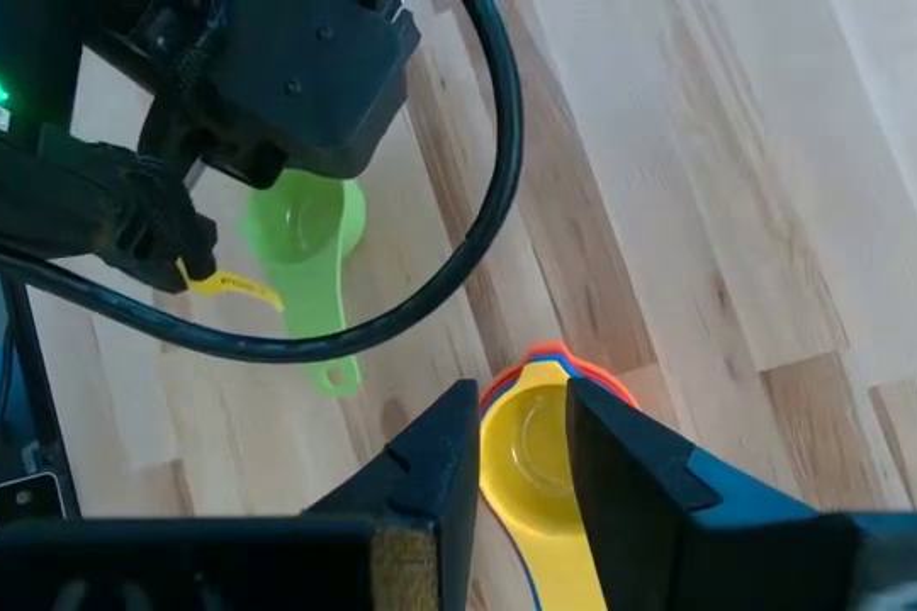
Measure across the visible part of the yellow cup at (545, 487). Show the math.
Real size ≈ 10.5 cm
Opposite edges: (530, 580), (568, 349)
Size in the image = √((568 - 530)² + (580 - 349)²) = 234 px
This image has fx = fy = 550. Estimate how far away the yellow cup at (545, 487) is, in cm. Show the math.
Depth = focal length × real size / size in the image = 550 × 10.5 / 234 = 24.7 cm
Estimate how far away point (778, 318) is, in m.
0.275
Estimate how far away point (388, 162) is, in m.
0.330
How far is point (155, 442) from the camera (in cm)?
37.0
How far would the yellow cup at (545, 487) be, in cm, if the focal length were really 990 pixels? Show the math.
Depth = focal length × real size / size in the image = 990 × 10.5 / 234 = 44.4 cm
